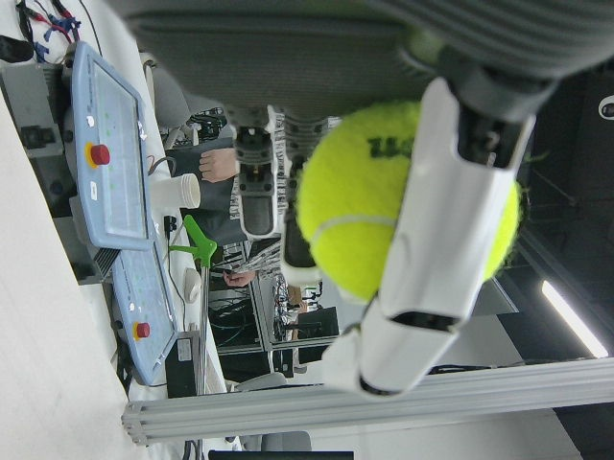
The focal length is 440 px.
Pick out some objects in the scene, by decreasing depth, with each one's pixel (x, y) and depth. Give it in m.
green plastic object: [205, 247]; 1.168 m
white paper cup: [183, 191]; 0.967 m

